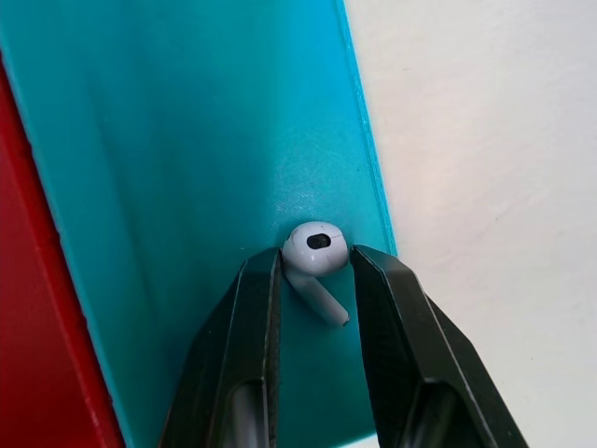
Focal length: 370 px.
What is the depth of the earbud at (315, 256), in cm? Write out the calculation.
Real size ≈ 2.4 cm
Edges: (315, 221), (315, 312)
Apparent size = 312 − 221 = 91 px
Depth = focal length × real size ÷ apparent size = 370 × 2.4 ÷ 91 = 9.8 cm
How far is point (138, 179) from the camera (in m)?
0.100
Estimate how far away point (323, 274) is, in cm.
9.2
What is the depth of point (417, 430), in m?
0.062
